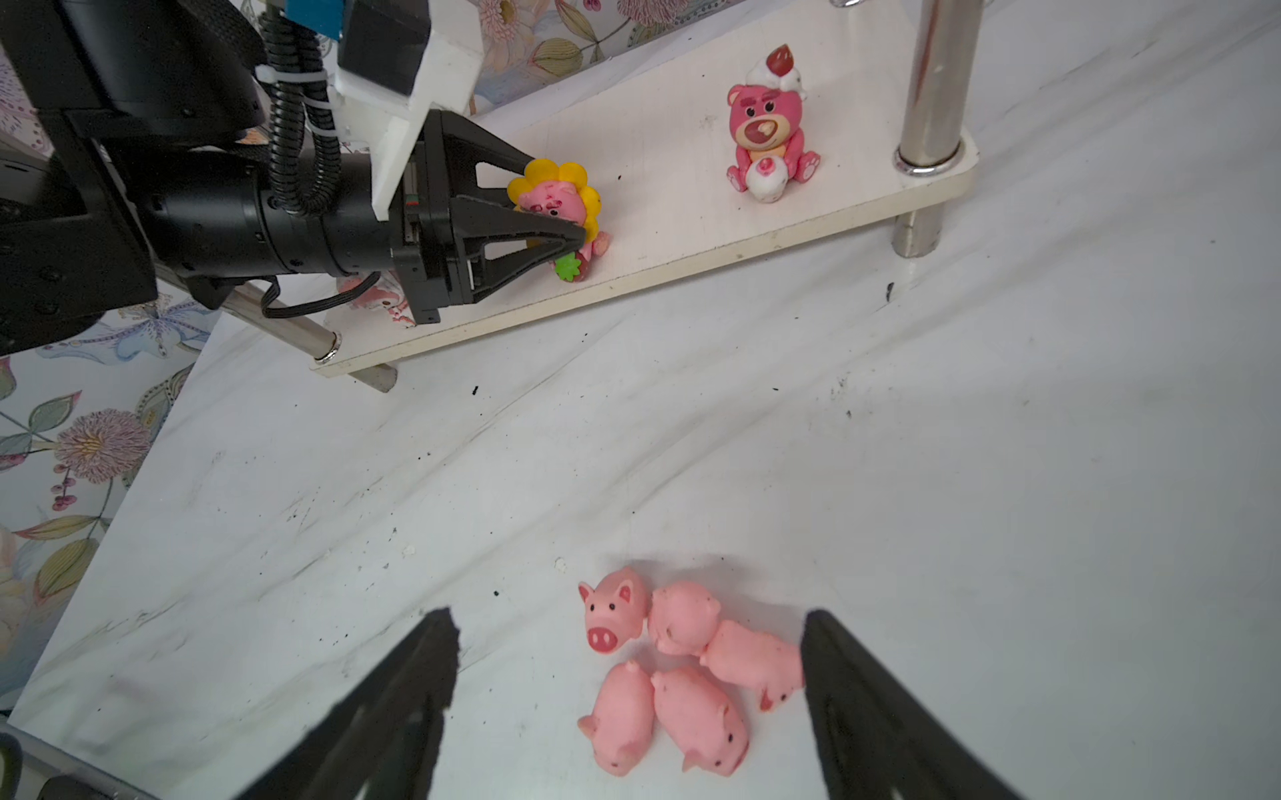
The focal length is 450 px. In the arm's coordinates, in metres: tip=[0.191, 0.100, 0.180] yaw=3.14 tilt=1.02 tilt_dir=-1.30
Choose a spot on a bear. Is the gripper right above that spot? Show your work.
Bear: at (766, 132)
Where the gripper would land: (743, 634)
Gap right in the picture ≈ 0.055 m
Gap up in the picture ≈ 0.210 m
Picture right, in the arm's axes = (cos(yaw), sin(yaw)) = (cos(3.14), sin(3.14)) = (-1.000, 0.002)
Picture up, in the arm's axes = (-sin(yaw), cos(yaw)) = (-0.002, -1.000)
Move = gap right * picture right + gap up * picture up = 0.055 * (-1.000, 0.002) + 0.210 * (-0.002, -1.000) = (-0.055, -0.210) m
Goal = tip + move = (0.191, 0.100) + (-0.055, -0.210) = (0.136, -0.110) m
Length of the move = sqrt((-0.055)^2 + (-0.210)^2) = 0.217 m
Lined up (within 0.02 m)? 0.217 >= 0.02, so no
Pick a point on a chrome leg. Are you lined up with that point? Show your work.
Chrome leg: at (936, 84)
Where the gripper would land: (743, 634)
Gap right in the picture ≈ 0.125 m
Gap up in the picture ≈ 0.195 m
Picture right, in the arm's axes = (cos(yaw), sin(yaw)) = (cos(3.14), sin(3.14)) = (-1.000, 0.002)
Picture up, in the arm's axes = (-sin(yaw), cos(yaw)) = (-0.002, -1.000)
Move = gap right * picture right + gap up * picture up = 0.125 * (-1.000, 0.002) + 0.195 * (-0.002, -1.000) = (-0.125, -0.195) m
Goal = tip + move = (0.191, 0.100) + (-0.125, -0.195) = (0.066, -0.095) m
Length of the move = sqrt((-0.125)^2 + (-0.195)^2) = 0.232 m
Lined up (within 0.02 m)? 0.232 >= 0.02, so no
